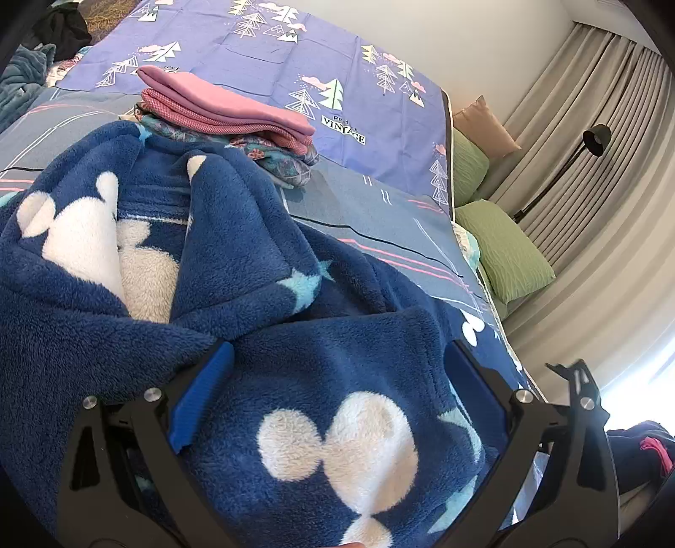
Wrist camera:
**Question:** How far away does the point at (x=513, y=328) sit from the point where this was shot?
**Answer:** approx. 993 millimeters

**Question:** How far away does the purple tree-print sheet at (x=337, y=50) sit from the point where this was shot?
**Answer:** approx. 745 millimeters

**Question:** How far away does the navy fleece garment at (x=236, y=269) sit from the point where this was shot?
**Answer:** approx. 121 millimeters

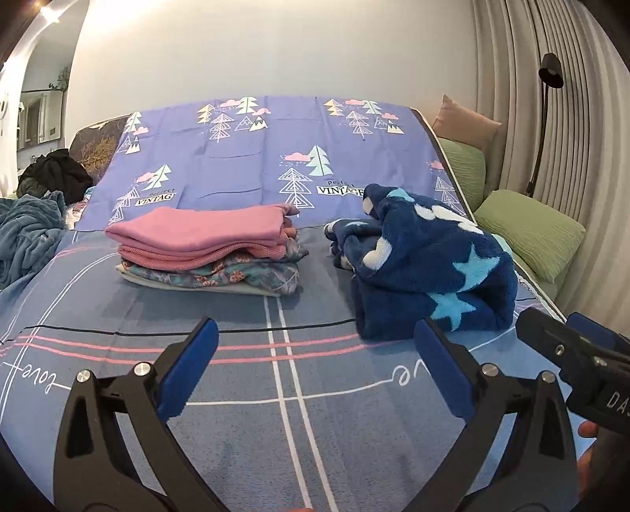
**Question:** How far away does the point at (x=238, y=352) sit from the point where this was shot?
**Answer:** approx. 178 millimeters

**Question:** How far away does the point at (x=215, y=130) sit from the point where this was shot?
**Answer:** approx. 853 millimeters

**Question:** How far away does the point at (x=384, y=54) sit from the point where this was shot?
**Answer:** approx. 952 millimeters

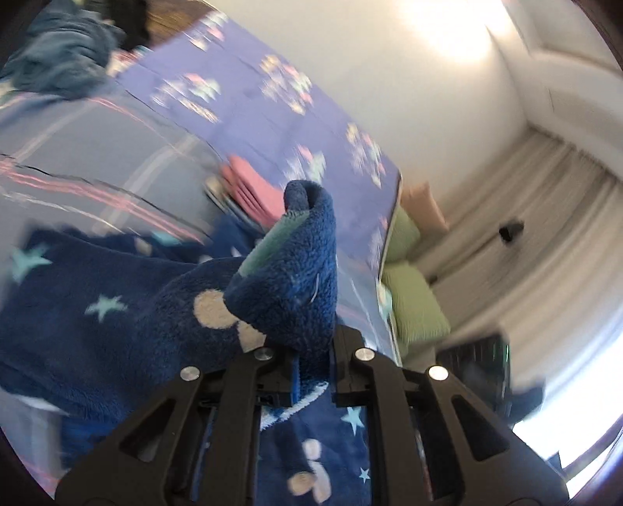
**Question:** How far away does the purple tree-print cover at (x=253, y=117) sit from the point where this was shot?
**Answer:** approx. 846 millimeters

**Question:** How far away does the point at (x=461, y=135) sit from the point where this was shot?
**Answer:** approx. 1353 millimeters

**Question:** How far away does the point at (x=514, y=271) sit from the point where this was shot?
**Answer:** approx. 1015 millimeters

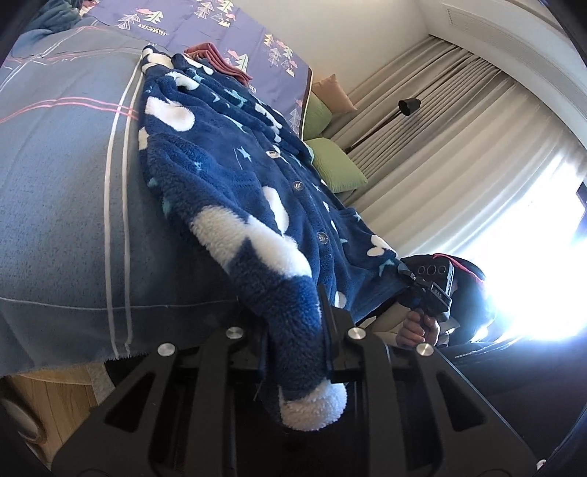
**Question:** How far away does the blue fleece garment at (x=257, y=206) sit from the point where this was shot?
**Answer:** approx. 203 millimeters

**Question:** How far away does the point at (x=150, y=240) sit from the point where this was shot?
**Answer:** approx. 126 millimeters

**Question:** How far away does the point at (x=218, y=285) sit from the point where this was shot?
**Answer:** approx. 163 millimeters

